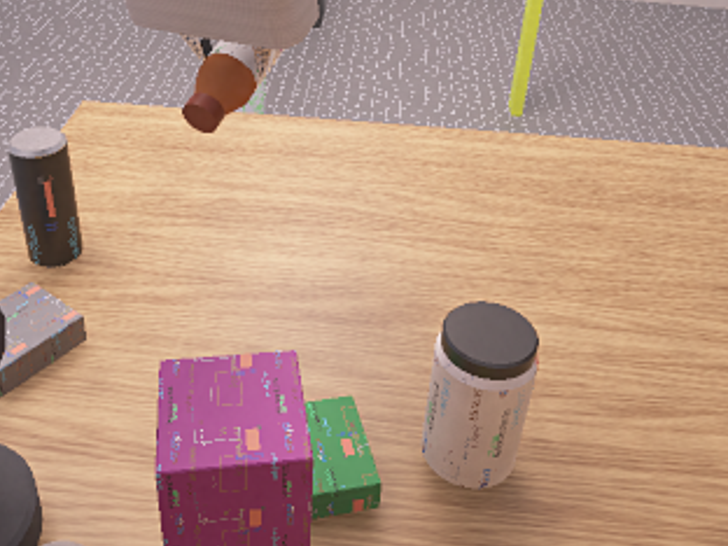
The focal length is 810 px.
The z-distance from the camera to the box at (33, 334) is sixty-eight centimetres.
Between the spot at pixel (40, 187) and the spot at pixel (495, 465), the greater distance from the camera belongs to the spot at pixel (40, 187).
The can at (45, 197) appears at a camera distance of seventy-four centimetres.
